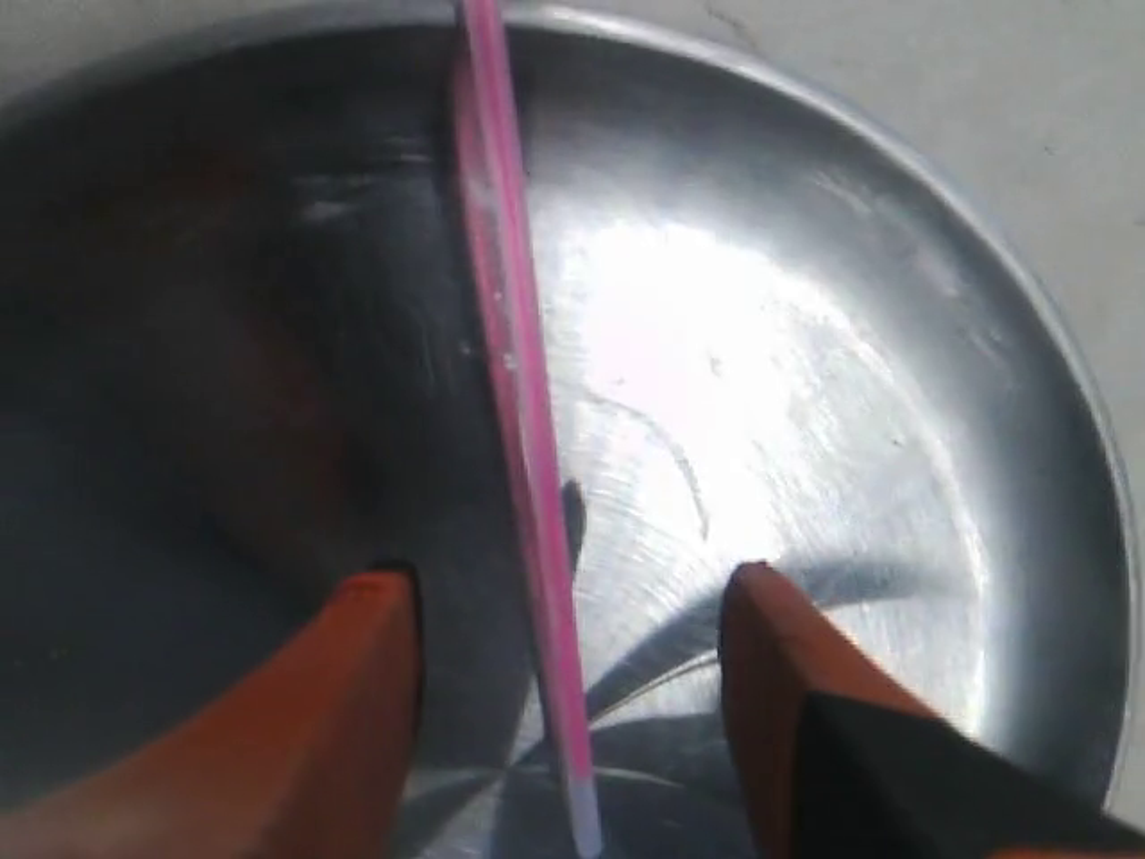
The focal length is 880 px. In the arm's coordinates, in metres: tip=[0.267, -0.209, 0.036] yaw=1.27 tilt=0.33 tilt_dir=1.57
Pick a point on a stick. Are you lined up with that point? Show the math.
Stick: pixel (508, 305)
Going straight down, the gripper lands at: (535, 554)
Gap right in the picture ≈ -0.004 m
Gap up in the picture ≈ 0.041 m
Picture right, in the arm's axes = (cos(yaw), sin(yaw)) = (cos(1.27), sin(1.27)) = (0.296, 0.955)
Picture up, in the arm's axes = (-sin(yaw), cos(yaw)) = (-0.955, 0.296)
Move = gap right × picture right + gap up × picture up = -0.004 × (0.296, 0.955) + 0.041 × (-0.955, 0.296) = (-0.040, 0.008) m
New position = tip + move = (0.267, -0.209) + (-0.040, 0.008) = (0.227, -0.201) m
Length of the move = √((-0.040)² + 0.008²) = 0.041 m
Lined up (within 0.02 m)? 0.041 ≥ 0.02, so no
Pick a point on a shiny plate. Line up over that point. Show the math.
Shiny plate: pixel (822, 414)
Going straight down, the gripper lands at: (535, 554)
Gap right in the picture ≈ 0.048 m
Gap up in the picture ≈ 0.020 m
Picture right, in the arm's axes = (cos(yaw), sin(yaw)) = (cos(1.27), sin(1.27)) = (0.296, 0.955)
Picture up, in the arm's axes = (-sin(yaw), cos(yaw)) = (-0.955, 0.296)
Move = gap right × picture right + gap up × picture up = 0.048 × (0.296, 0.955) + 0.020 × (-0.955, 0.296) = (-0.005, 0.052) m
New position = tip + move = (0.267, -0.209) + (-0.005, 0.052) = (0.262, -0.157) m
Length of the move = √((-0.005)² + 0.052²) = 0.052 m
Lined up before moving (within 0.02 m)? 0.052 ≥ 0.02, so no
